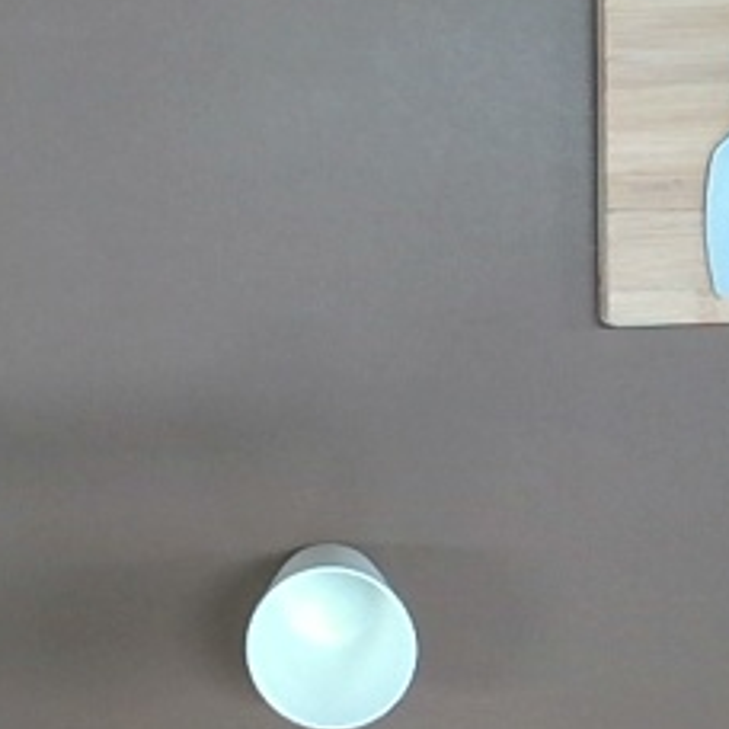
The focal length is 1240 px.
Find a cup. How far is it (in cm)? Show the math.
Position in the image: (330, 631)
Edges: (270, 705), (390, 585)
Span in pixels = sqrt((390 - 270)^2 + (705 - 585)^2) = 170 px
Actual span ≈ 7.7 cm
Distance from the camera = focal length * actual span / span in pixels = 1240 * 7.7 / 170 = 56.2 cm
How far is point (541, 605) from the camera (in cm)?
63.4
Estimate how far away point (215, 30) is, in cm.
59.2
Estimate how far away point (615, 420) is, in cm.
61.9
